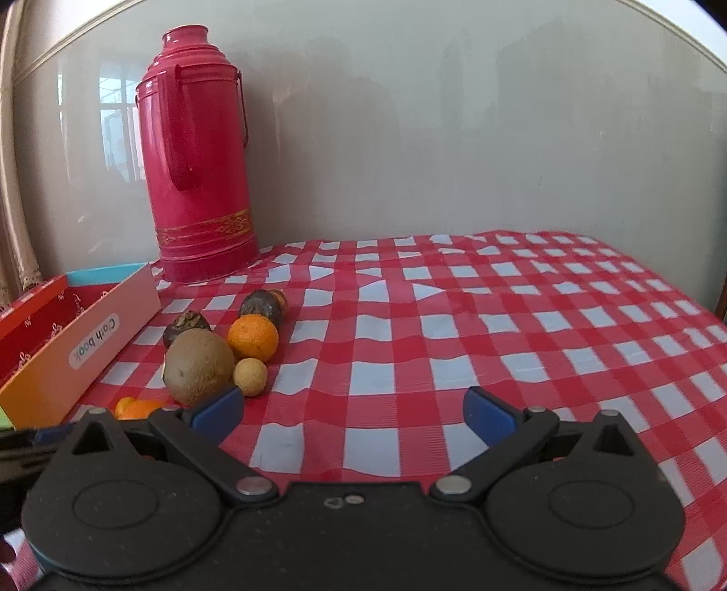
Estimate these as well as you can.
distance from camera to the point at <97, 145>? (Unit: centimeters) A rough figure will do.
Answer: 45 cm.
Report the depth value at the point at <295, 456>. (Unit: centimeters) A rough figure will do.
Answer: 17 cm.
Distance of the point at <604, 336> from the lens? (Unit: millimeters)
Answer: 234 mm.
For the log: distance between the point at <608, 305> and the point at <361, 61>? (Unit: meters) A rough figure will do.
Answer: 0.46 m.
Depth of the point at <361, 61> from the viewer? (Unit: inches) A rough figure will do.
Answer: 16 in.
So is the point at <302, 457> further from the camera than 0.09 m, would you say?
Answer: Yes.
